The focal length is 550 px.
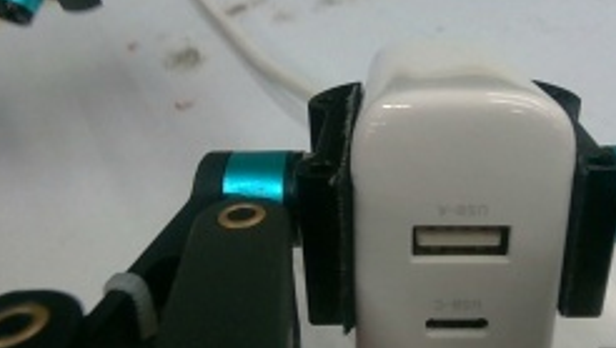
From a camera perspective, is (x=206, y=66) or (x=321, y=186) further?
(x=206, y=66)

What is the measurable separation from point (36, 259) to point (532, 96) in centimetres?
27.2

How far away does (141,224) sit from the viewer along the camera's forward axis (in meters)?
0.29

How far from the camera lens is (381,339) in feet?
0.30

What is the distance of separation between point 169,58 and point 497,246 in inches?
13.68

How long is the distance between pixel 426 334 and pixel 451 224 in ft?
0.07

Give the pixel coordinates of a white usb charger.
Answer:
(454,234)

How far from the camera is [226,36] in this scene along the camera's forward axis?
15.77 inches

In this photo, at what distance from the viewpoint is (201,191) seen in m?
0.10

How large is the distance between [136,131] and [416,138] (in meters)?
0.29

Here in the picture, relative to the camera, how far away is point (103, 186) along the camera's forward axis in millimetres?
315

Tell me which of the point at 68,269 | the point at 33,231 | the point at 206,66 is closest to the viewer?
the point at 68,269

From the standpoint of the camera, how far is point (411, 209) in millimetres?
83

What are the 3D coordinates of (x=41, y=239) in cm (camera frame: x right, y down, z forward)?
(-13.1, 3.2, 29.7)

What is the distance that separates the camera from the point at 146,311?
78 millimetres

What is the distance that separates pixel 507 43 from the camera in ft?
1.07

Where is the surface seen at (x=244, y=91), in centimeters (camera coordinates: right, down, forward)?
(-3.8, -5.2, 34.9)

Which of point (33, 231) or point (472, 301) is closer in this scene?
point (472, 301)
